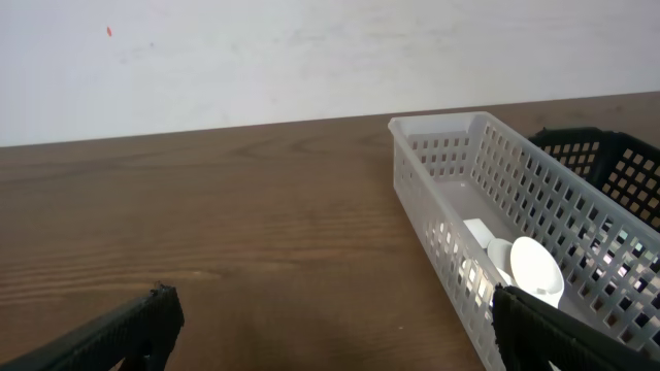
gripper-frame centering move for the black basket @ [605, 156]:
Right: 305 mm; down: 61 mm.
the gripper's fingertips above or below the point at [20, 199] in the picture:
Below.
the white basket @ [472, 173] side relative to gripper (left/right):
Right.
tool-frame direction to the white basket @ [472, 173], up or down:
Down.
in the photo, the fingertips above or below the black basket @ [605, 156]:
Below.
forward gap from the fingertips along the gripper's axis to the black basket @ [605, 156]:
277 mm.
